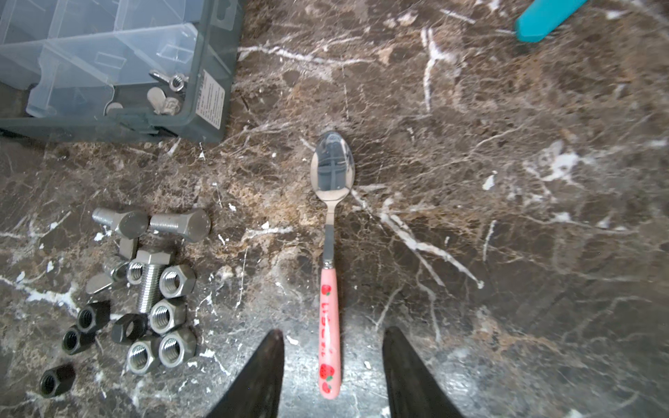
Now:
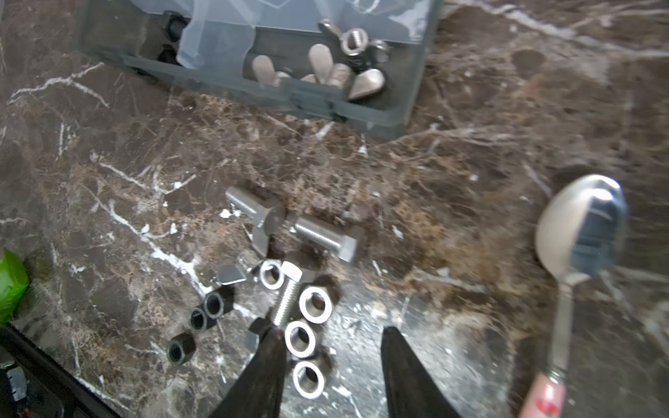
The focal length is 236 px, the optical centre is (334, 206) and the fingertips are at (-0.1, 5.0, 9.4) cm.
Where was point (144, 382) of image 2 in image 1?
out of view
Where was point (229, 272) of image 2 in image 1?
[95, 281]
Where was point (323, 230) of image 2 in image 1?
[170, 219]
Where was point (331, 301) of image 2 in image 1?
[185, 275]
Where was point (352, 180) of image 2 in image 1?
[197, 179]
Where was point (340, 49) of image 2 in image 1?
[170, 88]
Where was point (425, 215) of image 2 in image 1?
[248, 189]
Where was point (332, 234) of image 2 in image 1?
[175, 219]
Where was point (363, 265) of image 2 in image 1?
[211, 240]
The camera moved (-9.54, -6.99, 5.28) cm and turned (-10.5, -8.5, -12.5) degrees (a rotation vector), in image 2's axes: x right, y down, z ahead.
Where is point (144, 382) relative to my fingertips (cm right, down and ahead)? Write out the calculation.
In image 1: out of view, so can't triangulate
Depth ≈ 23.0 cm
Right of the camera ≈ -18.7 cm
Down from the camera ≈ 16.2 cm
Offset = (right, down, depth) − fingertips = (-18.7, 16.2, 23.0) − (-0.1, 5.0, 9.4) = (-18.6, 11.2, 13.6) cm
Between the fingers? no
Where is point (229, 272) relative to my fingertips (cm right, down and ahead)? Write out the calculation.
In image 1: (95, 281)
Lens distortion: small
With the camera's turn undone = (95, 281) rotated by (10.5, 8.5, 12.5) degrees = (156, 188)
Parallax in y = 188 − 272 = -84 px
Pixels from centre = 188 − 206 = -18 px
Depth = (focal length × move down − pixels from centre × move ahead) / parallax = (236 × (-6.99) − (-18) × 5.28) / (-84) = (-1649.64 − (-95.04)) / (-84) = -1554.6 / (-84) = 18.5 cm
Right of the camera ≈ -8.3 cm
Down from the camera ≈ 4.9 cm
Offset = (right, down, depth) − fingertips = (-8.3, 4.9, 18.5) − (-0.1, 5.0, 9.4) = (-8.2, -0.1, 9.1) cm
Between the fingers? no
